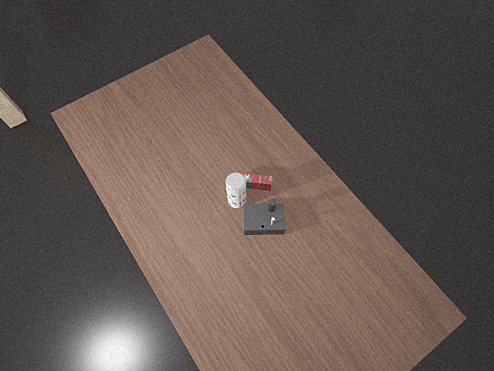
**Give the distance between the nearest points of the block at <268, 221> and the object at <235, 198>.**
Approx. 1 centimeter.

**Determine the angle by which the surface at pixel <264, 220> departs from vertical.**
Approx. 90°.

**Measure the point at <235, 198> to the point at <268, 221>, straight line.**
Approx. 11 centimeters.

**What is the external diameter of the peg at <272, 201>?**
Approx. 2 centimeters.

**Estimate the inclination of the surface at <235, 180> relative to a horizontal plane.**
Approx. 0°.

